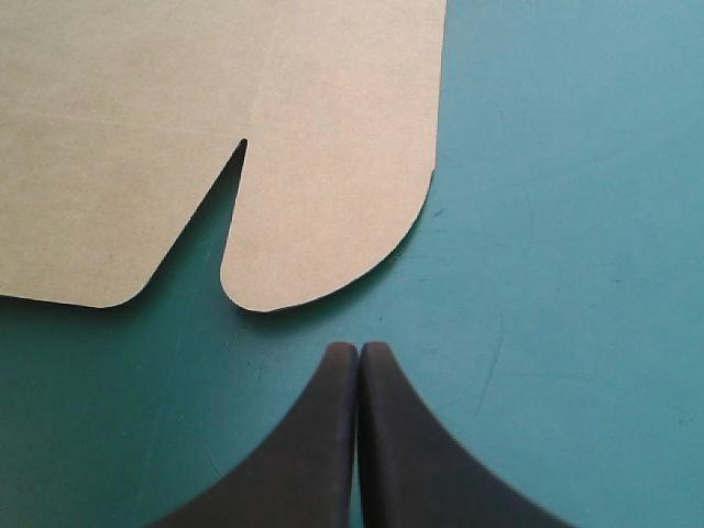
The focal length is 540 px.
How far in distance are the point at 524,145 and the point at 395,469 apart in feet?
0.785

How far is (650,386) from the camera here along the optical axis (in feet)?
0.738

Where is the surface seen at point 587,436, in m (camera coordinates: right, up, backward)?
(0.094, -0.079, -0.218)

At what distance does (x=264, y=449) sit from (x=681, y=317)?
0.223 metres

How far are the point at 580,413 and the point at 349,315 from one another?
4.04 inches

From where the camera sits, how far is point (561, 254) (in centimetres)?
25.3

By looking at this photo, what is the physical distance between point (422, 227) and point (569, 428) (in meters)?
0.106

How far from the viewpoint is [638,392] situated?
224 mm

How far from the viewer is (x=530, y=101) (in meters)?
0.295

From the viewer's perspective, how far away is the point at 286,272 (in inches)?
9.72

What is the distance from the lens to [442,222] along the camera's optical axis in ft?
0.864

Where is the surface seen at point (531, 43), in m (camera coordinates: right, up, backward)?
(0.104, 0.112, -0.314)

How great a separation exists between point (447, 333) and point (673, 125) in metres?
0.165

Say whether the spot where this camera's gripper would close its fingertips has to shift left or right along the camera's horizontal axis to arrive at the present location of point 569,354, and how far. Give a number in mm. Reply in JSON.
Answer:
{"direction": "right", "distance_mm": 91}

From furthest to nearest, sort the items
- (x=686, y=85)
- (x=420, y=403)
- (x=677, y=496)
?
(x=686, y=85)
(x=677, y=496)
(x=420, y=403)

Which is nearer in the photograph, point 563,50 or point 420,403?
point 420,403

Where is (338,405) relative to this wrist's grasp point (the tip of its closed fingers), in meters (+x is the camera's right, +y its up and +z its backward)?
(-0.003, 0.004, 0.032)

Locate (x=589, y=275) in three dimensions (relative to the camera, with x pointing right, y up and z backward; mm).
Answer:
(108, -17, -248)

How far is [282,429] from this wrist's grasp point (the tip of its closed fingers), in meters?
0.041

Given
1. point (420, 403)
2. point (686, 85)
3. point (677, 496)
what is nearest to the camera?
point (420, 403)

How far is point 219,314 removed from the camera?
0.796ft

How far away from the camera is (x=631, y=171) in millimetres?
272

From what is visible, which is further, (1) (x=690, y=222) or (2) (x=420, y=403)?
(1) (x=690, y=222)

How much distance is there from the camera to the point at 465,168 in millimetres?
277

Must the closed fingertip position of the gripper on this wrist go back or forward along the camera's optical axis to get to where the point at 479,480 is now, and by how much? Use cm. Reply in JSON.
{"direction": "back", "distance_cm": 5.2}

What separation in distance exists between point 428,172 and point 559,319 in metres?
0.093
